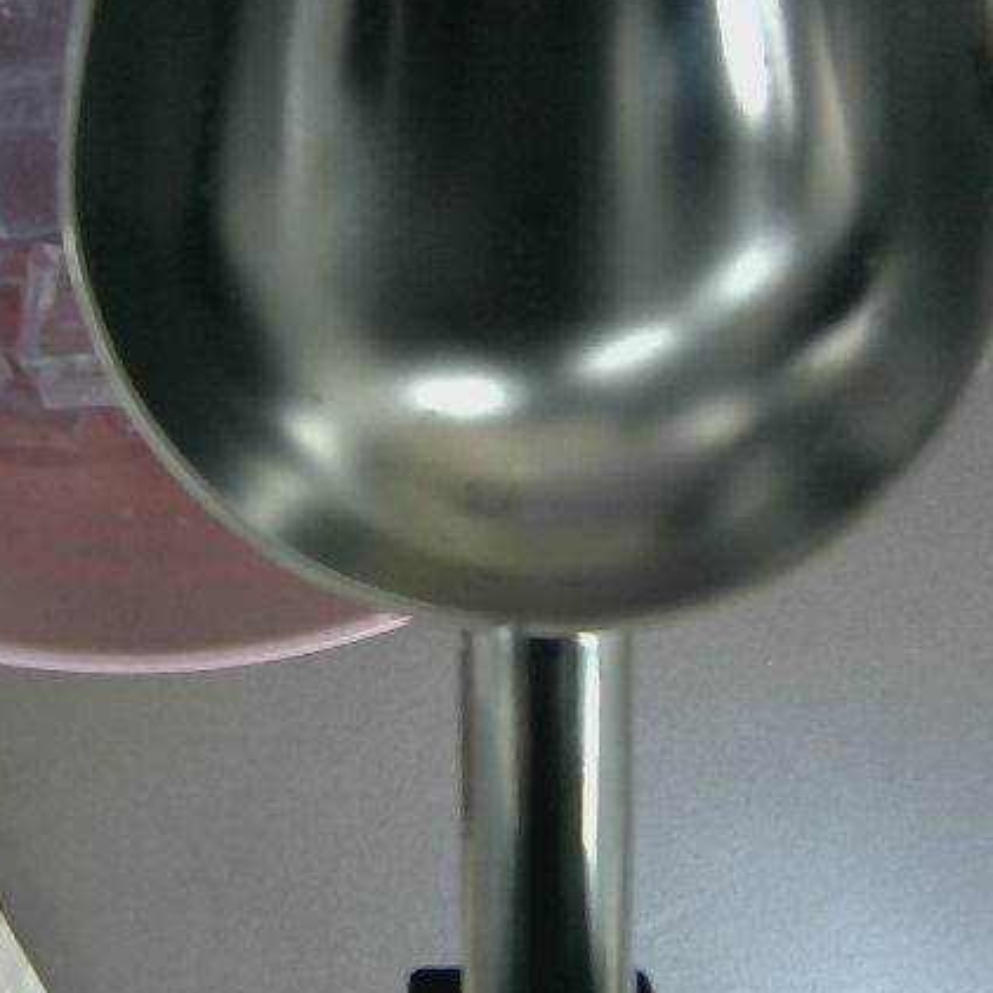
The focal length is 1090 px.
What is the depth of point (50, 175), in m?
0.162
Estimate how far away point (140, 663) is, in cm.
15.8
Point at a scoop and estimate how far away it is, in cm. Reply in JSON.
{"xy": [538, 244], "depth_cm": 13.6}
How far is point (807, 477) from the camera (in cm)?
12.2
